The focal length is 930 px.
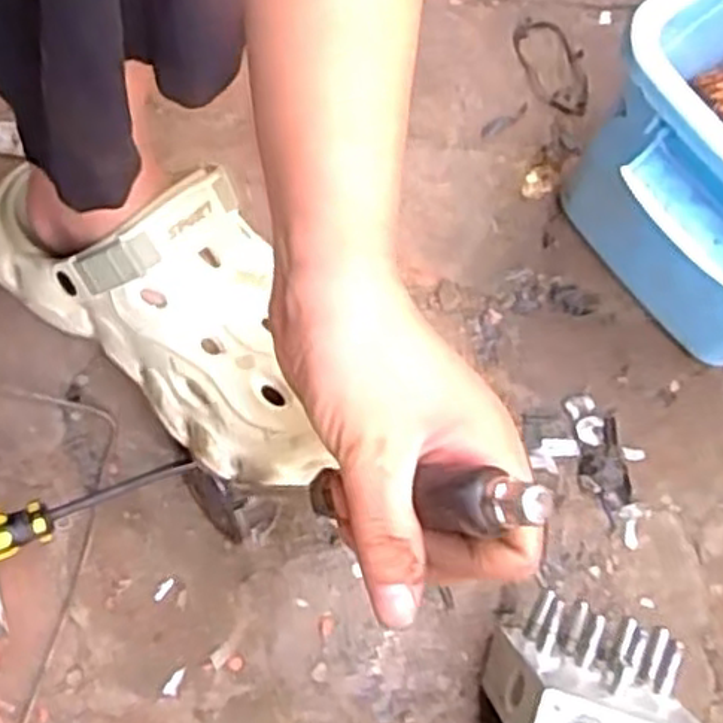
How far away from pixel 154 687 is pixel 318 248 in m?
0.275

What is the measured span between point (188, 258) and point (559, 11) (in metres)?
0.386

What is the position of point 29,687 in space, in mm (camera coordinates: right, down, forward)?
(-167, 163, 461)

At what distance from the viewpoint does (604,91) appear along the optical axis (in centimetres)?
64.7

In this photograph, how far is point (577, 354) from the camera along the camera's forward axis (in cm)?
58.3

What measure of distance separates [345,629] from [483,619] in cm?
7.5

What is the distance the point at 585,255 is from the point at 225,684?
338 mm

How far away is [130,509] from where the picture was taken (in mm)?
502

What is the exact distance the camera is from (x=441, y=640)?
51.0 centimetres

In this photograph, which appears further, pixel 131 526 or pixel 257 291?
pixel 131 526

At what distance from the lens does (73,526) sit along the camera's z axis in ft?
1.614

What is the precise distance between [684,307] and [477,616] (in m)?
0.214

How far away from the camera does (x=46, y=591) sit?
47.9 centimetres

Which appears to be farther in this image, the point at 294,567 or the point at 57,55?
the point at 294,567

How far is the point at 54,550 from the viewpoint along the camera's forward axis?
48.5 cm

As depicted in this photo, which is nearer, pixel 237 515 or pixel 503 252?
pixel 237 515

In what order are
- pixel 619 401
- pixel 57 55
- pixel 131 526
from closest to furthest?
pixel 57 55 < pixel 131 526 < pixel 619 401

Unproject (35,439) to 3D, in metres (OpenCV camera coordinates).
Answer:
(-0.182, 0.043, 0.503)

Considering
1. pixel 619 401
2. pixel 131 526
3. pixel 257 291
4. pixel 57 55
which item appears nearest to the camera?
pixel 57 55

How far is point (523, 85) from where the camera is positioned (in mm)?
645

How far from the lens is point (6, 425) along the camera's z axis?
1.638 ft

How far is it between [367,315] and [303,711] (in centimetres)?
26.5

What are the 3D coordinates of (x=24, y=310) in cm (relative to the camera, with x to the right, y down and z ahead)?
(-19.7, -2.9, 52.1)
